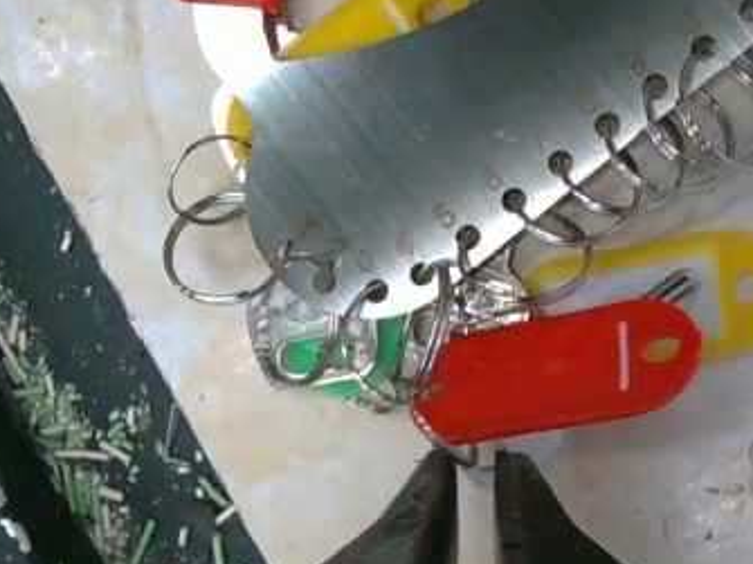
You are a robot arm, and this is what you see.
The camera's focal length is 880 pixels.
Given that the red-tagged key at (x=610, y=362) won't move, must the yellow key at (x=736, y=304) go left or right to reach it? left
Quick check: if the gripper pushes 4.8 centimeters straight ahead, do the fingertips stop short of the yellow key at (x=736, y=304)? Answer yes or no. no
